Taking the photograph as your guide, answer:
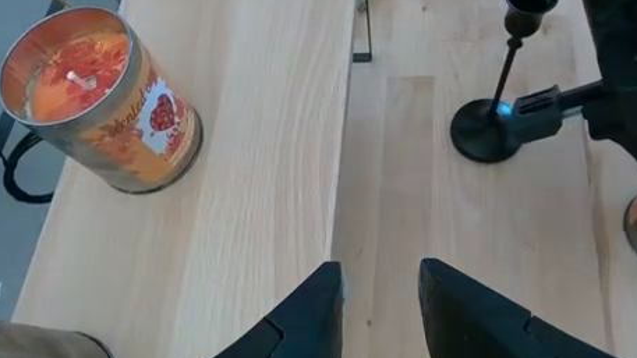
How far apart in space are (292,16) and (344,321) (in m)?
0.251

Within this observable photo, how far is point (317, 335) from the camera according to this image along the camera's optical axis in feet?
0.223

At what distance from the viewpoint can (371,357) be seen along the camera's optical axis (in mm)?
366

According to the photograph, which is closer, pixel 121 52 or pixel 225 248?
pixel 121 52

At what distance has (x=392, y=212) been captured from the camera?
41.8 cm

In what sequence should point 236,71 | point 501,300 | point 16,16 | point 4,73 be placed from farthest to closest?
1. point 16,16
2. point 236,71
3. point 4,73
4. point 501,300

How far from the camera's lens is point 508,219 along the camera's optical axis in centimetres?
39.6

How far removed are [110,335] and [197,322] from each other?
0.052 m

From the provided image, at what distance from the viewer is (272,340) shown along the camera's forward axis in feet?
0.217

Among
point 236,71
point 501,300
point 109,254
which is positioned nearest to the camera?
point 501,300

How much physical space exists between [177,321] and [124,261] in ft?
0.179

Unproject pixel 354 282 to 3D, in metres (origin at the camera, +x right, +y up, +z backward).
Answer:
(0.032, -0.091, -0.396)

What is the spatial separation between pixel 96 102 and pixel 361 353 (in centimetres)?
27.4

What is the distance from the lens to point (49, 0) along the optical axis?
1.977m

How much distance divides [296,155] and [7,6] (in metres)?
2.294

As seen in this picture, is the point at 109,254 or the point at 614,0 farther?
the point at 109,254

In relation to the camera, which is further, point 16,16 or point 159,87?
point 16,16

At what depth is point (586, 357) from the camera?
0.059 metres

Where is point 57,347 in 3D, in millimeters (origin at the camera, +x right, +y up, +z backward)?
(-127, -82, -219)

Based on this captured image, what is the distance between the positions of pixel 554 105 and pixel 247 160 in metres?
0.209

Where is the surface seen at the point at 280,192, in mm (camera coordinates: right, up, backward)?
(-23, -9, -281)

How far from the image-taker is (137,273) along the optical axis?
275mm

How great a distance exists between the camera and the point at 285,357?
0.061m
